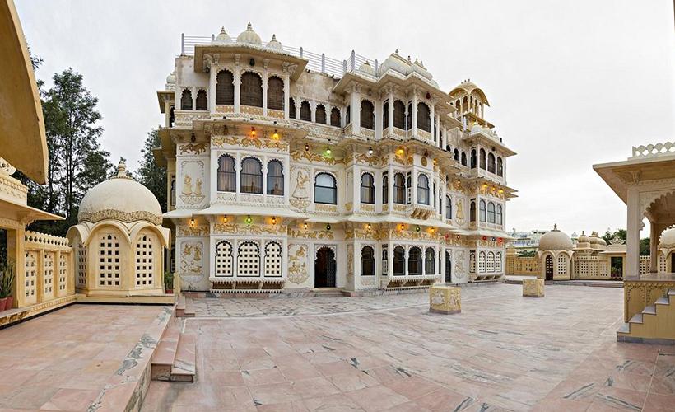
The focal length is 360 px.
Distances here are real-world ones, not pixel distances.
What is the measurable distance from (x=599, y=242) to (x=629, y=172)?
81.3 feet

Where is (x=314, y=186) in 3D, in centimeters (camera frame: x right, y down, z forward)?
(-105, -90, 1667)

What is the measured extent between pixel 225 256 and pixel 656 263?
15802mm

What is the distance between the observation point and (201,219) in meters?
14.7

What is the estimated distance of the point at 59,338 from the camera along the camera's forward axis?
5.77m

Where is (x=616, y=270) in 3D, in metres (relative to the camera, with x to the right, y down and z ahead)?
(21.34, 4.93, 27.34)

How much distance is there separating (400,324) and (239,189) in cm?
855

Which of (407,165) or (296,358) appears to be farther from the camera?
(407,165)

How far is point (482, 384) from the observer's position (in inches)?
194

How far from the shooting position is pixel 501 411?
411cm

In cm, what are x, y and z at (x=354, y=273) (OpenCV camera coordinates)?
(76, 303, 1617)

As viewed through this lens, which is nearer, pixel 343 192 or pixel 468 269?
pixel 343 192

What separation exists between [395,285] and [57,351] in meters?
13.7

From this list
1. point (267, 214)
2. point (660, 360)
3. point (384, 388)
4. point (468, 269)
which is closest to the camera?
point (384, 388)

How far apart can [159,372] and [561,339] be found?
7.65 metres

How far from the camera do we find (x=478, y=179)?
2291 cm

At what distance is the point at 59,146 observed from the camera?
17312mm

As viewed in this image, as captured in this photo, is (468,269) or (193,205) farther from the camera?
(468,269)

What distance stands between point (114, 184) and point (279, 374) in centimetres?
850

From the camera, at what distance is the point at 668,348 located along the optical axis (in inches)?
263

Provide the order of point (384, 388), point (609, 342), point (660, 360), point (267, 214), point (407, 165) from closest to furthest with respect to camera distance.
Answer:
1. point (384, 388)
2. point (660, 360)
3. point (609, 342)
4. point (267, 214)
5. point (407, 165)

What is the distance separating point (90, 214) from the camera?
33.4 ft

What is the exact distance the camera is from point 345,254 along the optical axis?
1700 cm
